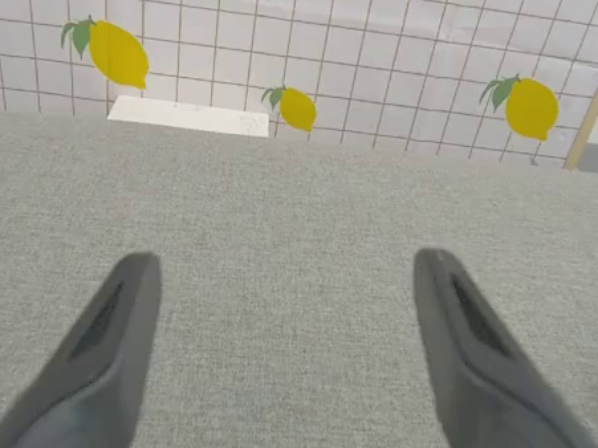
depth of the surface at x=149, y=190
~33.9 centimeters
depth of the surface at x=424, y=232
~34.3 centimeters
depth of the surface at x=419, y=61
~88.9 centimeters
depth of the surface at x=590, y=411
~25.3 centimeters
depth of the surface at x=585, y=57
~89.4 centimeters
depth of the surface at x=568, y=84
~91.6 centimeters
